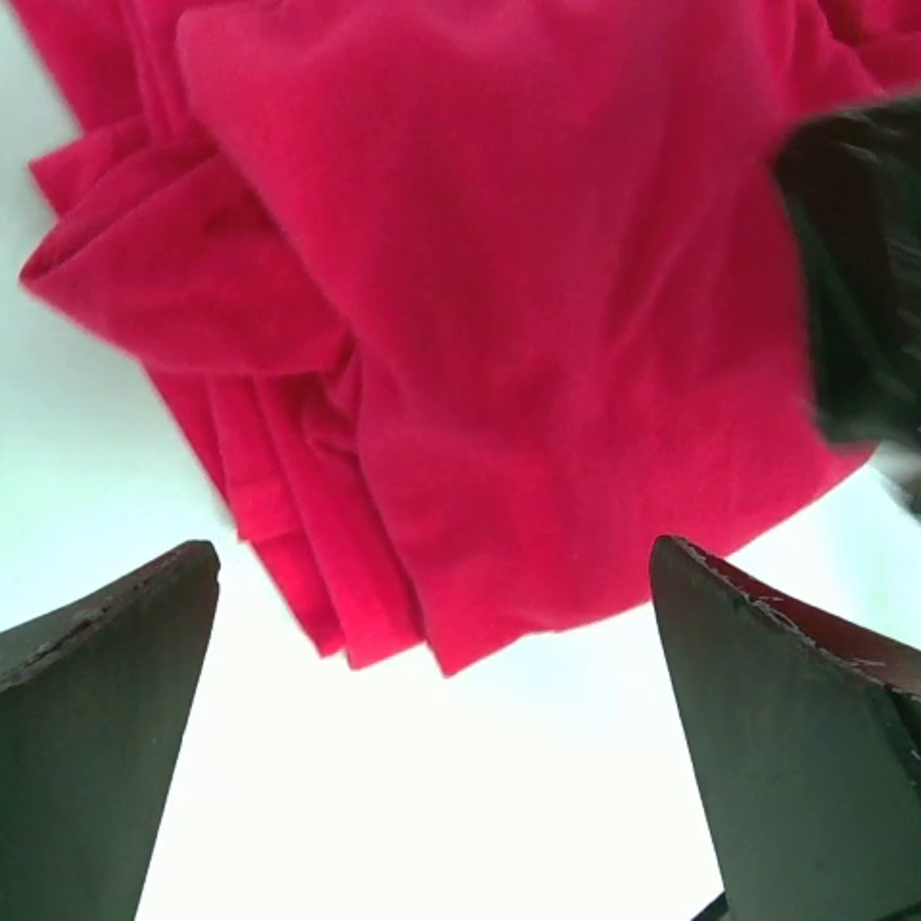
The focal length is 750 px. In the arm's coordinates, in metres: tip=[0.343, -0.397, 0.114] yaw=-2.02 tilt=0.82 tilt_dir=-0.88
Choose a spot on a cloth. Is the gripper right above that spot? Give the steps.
Cloth: at (444, 263)
Where the gripper would land: (323, 492)
Offset right in the image ≈ 0.015 m
Offset up in the image ≈ 0.059 m
Image right, in the arm's axes = (cos(yaw), sin(yaw)) = (cos(-2.02), sin(-2.02)) = (-0.434, -0.901)
Image up, in the arm's axes = (-sin(yaw), cos(yaw)) = (0.901, -0.434)
Move = offset right × image right + offset up × image up = 0.015 × (-0.434, -0.901) + 0.059 × (0.901, -0.434) = (0.047, -0.039) m
Target = tip + move = (0.343, -0.397) + (0.047, -0.039) = (0.390, -0.436) m
Distance to move = √(0.047² + (-0.039)²) = 0.061 m
Lined up (within 0.02 m)? 0.061 ≥ 0.02, so no
